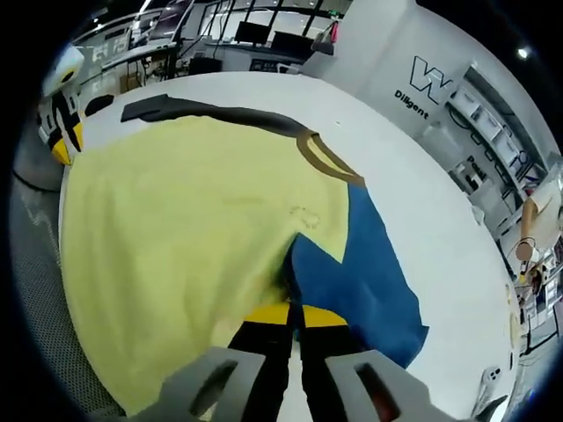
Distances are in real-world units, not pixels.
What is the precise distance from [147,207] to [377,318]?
9.77 inches

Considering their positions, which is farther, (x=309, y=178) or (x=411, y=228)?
(x=411, y=228)

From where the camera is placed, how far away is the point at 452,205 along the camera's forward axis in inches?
17.72

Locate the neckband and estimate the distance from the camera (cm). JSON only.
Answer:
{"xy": [326, 159], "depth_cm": 28.0}

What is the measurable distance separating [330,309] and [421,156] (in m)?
0.777

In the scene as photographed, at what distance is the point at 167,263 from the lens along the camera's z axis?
12.3cm

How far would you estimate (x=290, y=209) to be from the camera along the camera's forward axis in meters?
0.197

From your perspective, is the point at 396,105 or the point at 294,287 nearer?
the point at 294,287

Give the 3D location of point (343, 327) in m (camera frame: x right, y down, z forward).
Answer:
(0.025, 0.052, 0.077)

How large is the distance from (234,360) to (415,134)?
2.753 m

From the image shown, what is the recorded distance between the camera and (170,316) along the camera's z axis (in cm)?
10.3

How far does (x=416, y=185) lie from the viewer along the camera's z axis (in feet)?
1.265

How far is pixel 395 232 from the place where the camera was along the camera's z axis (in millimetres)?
245

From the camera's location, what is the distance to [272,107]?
1.183 ft

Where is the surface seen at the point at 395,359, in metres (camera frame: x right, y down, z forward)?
(0.101, 0.137, 0.124)

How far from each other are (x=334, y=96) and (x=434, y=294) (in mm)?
781

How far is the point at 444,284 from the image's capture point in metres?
0.223

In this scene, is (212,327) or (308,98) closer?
(212,327)

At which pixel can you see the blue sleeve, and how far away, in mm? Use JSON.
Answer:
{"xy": [365, 272], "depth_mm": 182}
